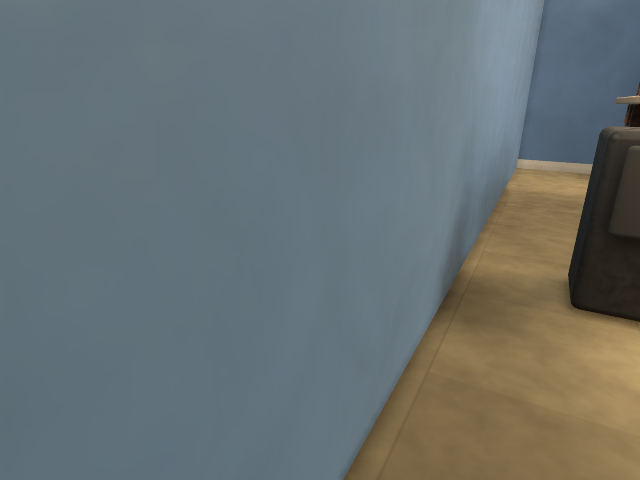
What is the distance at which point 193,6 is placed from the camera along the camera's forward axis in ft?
0.97

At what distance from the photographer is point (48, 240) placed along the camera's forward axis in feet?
0.76

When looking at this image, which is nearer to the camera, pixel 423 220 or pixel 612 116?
pixel 423 220

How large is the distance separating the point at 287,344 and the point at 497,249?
1819 mm

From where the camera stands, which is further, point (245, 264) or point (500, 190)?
point (500, 190)

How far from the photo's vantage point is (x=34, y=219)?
0.737ft

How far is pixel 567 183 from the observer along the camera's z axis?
3824 mm

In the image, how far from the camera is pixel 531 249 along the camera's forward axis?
2078 millimetres

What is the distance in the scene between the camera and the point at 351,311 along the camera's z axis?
687 mm

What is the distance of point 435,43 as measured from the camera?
87.2 centimetres

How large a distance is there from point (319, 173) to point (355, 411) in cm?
50.9

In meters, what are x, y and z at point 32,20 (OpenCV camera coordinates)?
(-0.145, -0.110, 0.208)

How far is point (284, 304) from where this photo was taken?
0.48 m

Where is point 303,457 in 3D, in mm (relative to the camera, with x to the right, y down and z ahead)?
(-24, 320, 609)

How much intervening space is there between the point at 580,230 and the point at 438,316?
0.67 m

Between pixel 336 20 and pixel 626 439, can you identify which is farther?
pixel 626 439

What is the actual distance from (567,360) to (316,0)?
1190 millimetres

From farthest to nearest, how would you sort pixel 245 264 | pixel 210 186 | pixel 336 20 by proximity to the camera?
pixel 336 20
pixel 245 264
pixel 210 186

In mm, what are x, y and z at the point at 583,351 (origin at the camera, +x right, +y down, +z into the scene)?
(781, 330, 1227)

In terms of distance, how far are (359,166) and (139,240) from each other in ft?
1.28

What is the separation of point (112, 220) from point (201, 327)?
0.435ft

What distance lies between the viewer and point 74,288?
9.89 inches

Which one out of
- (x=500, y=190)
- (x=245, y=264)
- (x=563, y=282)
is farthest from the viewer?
(x=500, y=190)
